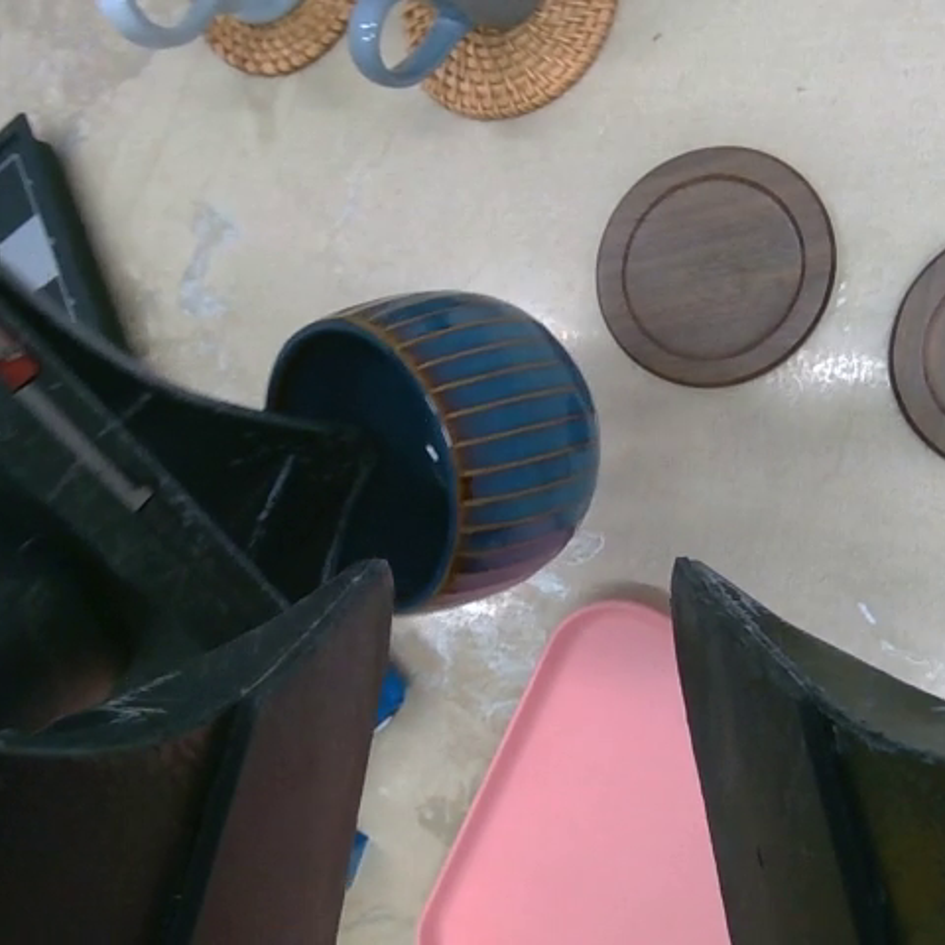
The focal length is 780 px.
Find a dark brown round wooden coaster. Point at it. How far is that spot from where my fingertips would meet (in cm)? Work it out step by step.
Where the fingertips would meet: pixel (528, 578), depth ≈ 14.9 cm
Dark brown round wooden coaster: pixel (719, 245), depth ≈ 29.2 cm
Forward = object depth − fingertip depth = 29.2 − 14.9 = 14.3 cm
Right of the fingertips ≈ 7.1 cm
Down from the fingertips ≈ -10.8 cm
Straight-line distance = √(forward² + right² + down²) = √(14.3² + 7.1² + (-10.8)²) = 19.3 cm
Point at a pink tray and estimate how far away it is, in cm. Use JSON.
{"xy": [583, 847], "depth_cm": 33.9}
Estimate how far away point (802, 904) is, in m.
0.077
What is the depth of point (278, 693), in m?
0.085
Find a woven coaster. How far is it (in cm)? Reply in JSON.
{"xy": [501, 73], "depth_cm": 31.9}
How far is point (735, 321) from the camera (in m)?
0.292
